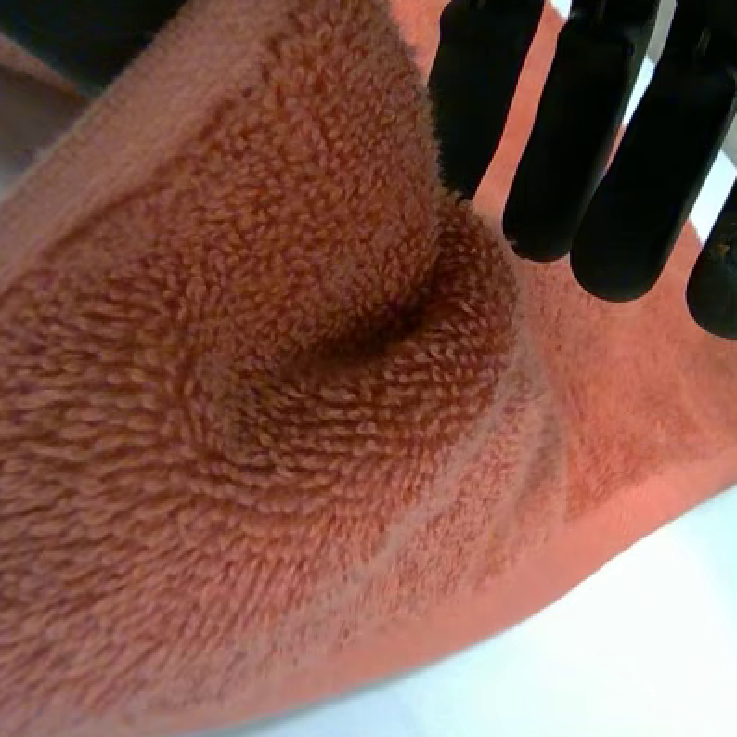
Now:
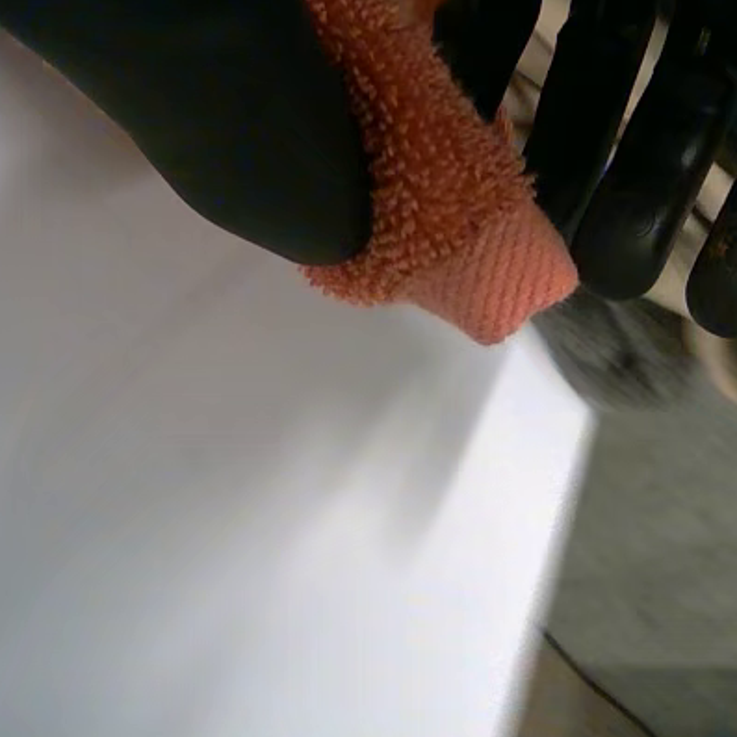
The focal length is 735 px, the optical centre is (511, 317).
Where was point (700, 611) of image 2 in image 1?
out of view
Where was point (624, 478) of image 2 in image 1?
out of view
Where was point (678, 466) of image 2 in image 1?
out of view
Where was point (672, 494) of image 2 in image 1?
out of view
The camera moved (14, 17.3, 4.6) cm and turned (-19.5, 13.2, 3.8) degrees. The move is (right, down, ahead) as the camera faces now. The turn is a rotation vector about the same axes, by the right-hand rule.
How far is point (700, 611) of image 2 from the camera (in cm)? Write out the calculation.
Match in image 1: out of view, so can't triangulate
Depth by eye ≈ 105.7 cm
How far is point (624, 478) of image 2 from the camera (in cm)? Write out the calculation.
Match in image 1: out of view, so can't triangulate
Depth by eye ≈ 94.1 cm
